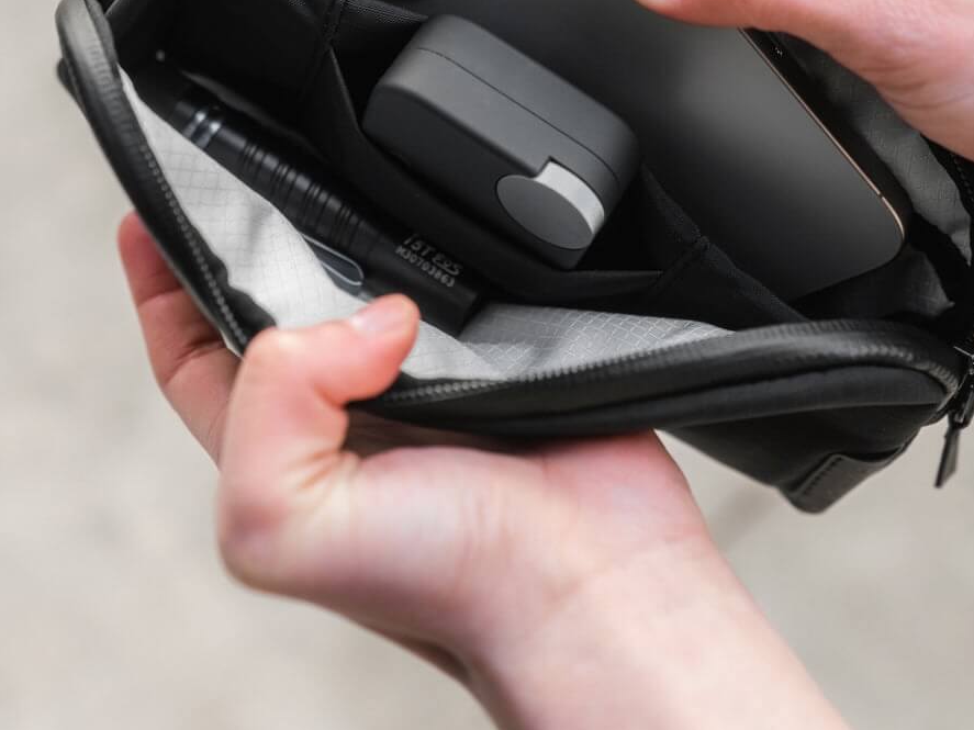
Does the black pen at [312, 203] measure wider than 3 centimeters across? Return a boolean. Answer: False
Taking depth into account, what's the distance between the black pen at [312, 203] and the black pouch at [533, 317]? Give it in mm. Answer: 57
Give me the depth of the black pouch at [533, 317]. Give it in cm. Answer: 41
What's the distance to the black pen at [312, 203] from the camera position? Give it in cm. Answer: 42
